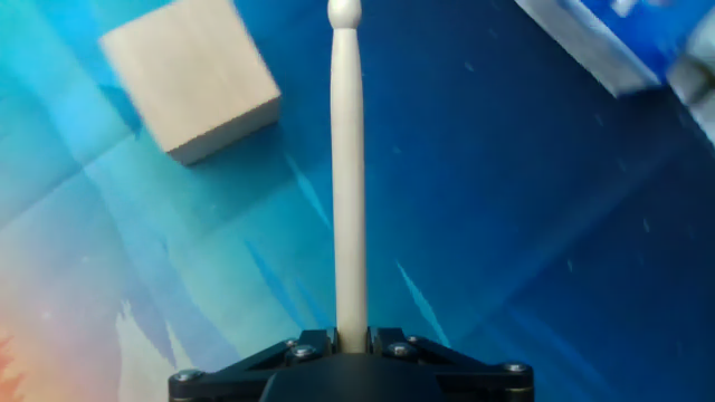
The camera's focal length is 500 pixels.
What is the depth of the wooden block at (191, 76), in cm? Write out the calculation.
Real span: about 6.1 cm
Opposite edges: (135, 106), (254, 44)
Span in the image = sqrt((254 - 135)^2 + (106 - 44)^2) = 134 px
Depth = focal length * real span / span in the image = 500 * 6.1 / 134 = 22.8 cm
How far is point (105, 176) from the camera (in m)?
0.286
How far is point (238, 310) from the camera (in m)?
0.296
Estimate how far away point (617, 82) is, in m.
0.315
